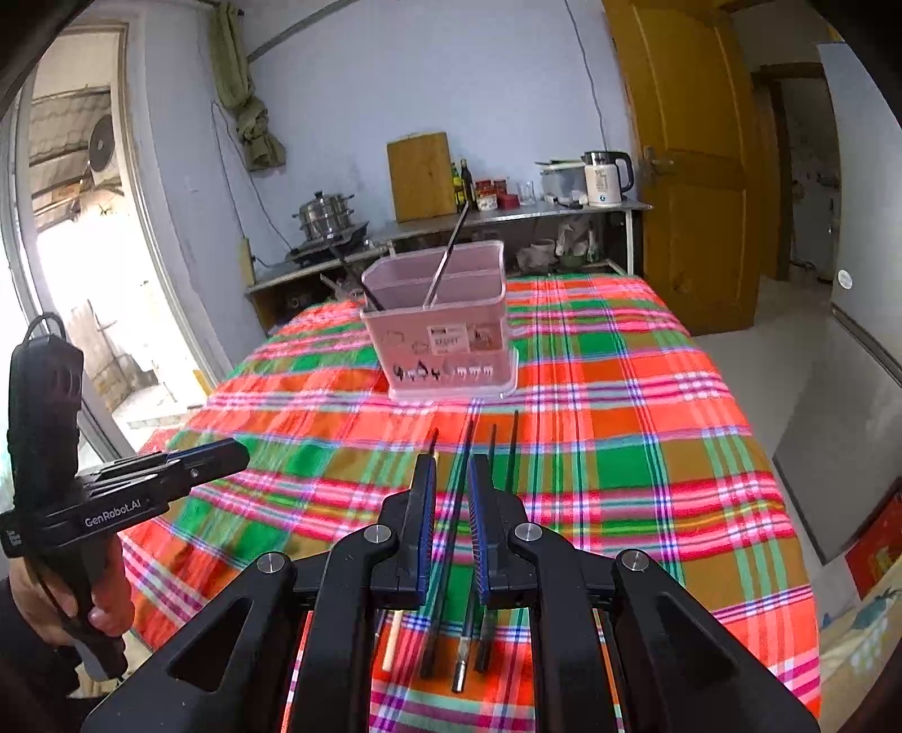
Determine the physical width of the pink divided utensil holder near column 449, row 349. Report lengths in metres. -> Around 0.140 m across.
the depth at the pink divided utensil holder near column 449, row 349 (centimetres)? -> Depth: 34.7 cm.
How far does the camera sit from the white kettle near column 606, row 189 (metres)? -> It's roughly 1.127 m from the lens.
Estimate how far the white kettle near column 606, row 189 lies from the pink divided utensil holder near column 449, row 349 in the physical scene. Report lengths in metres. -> Estimated: 1.232 m.
